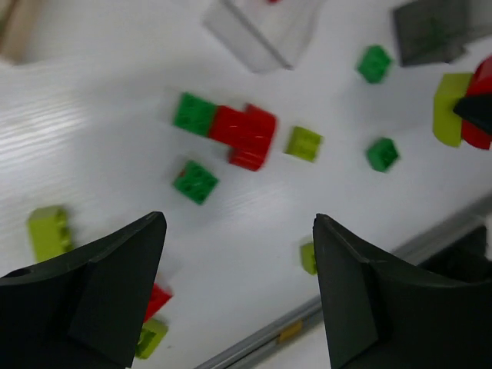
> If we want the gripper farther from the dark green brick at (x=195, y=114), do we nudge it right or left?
right
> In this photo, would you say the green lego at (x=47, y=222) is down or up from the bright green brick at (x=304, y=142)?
down
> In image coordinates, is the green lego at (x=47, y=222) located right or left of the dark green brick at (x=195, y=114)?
left
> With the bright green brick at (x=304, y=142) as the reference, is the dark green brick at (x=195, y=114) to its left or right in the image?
left
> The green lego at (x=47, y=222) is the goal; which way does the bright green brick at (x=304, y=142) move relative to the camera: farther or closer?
closer
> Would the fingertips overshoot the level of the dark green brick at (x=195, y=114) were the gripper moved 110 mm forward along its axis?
no
